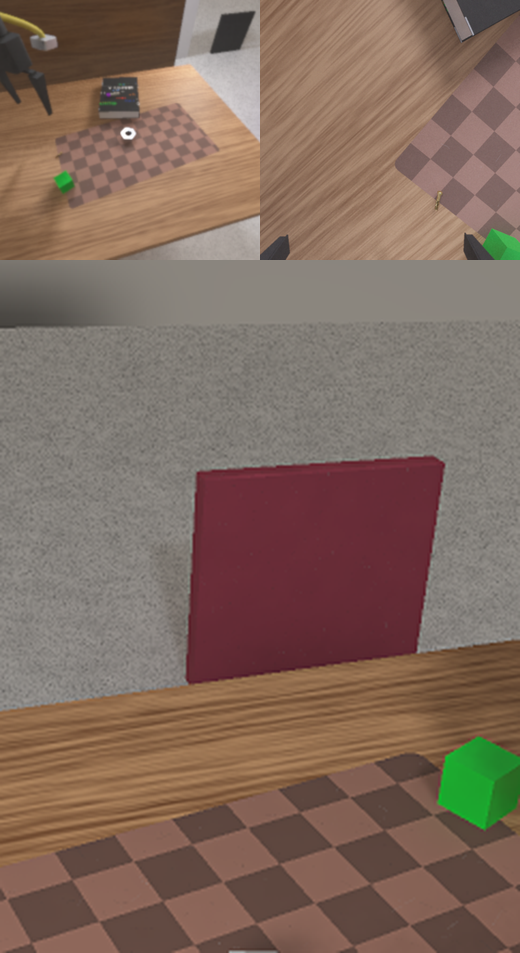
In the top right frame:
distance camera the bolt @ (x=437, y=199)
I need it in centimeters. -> ~26.0cm
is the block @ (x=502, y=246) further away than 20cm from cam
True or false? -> true
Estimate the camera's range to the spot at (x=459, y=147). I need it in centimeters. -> ~25.6cm
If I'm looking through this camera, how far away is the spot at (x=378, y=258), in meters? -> ~0.275m
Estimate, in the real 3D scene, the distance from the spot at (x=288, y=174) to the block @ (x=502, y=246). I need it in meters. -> ~0.254m
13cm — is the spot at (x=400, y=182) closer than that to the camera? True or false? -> false
